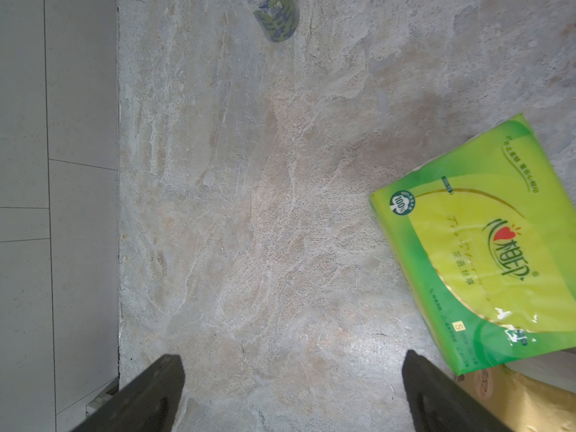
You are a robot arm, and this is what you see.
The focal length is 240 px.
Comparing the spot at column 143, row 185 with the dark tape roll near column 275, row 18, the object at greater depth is the spot at column 143, row 185.
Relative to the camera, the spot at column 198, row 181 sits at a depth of 29.2 cm.
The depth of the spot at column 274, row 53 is 25.6 cm.
